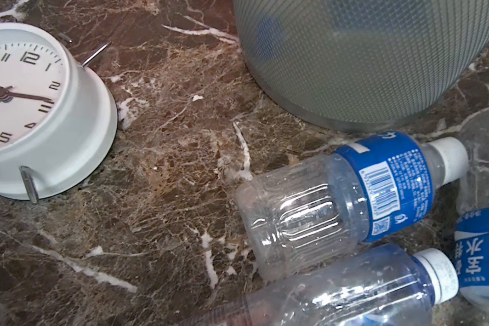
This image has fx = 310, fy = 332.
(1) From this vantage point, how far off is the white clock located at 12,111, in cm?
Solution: 21.2
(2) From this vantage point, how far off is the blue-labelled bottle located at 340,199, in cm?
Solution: 18.5
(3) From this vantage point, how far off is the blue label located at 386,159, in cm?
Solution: 19.1
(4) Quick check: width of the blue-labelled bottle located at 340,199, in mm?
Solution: 60
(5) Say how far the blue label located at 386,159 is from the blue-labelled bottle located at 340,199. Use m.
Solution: 0.038
